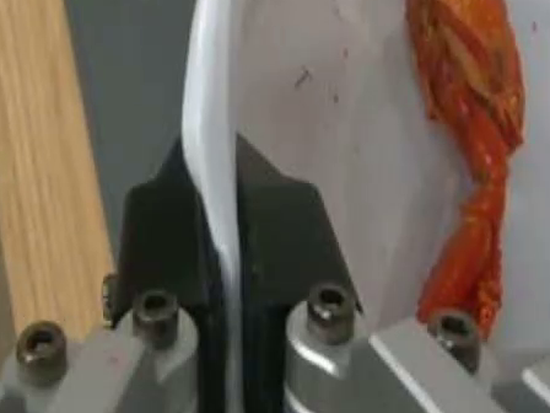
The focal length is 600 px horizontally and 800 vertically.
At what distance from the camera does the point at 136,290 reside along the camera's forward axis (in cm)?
9.6

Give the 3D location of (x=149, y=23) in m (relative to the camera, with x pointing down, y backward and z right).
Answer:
(-0.051, -0.214, -0.047)

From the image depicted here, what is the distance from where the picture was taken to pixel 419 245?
0.204 meters

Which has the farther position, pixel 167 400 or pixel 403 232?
pixel 403 232

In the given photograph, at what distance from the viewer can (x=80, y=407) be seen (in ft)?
0.241

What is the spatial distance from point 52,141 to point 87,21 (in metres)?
0.037

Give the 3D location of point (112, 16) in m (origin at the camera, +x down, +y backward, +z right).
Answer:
(-0.053, -0.213, -0.061)

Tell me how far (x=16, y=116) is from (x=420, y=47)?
0.142m

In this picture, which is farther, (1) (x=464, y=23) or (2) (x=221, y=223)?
(1) (x=464, y=23)

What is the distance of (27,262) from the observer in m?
0.200

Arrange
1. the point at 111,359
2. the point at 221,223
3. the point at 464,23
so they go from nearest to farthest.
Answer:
the point at 111,359
the point at 221,223
the point at 464,23

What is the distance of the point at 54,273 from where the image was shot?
201 mm

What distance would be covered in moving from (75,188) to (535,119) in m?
0.158

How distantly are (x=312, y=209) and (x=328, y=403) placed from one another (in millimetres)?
29

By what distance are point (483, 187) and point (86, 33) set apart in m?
0.141

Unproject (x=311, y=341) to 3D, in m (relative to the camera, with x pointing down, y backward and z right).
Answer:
(0.015, -0.092, 0.005)

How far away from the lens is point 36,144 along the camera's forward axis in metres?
0.205

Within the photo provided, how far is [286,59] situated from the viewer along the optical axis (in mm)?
185

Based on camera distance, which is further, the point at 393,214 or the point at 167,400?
the point at 393,214

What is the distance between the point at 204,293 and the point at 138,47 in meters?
0.134

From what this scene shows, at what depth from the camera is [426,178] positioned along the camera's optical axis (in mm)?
207

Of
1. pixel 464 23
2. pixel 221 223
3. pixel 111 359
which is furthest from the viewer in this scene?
pixel 464 23

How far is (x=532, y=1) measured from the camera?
0.701 feet
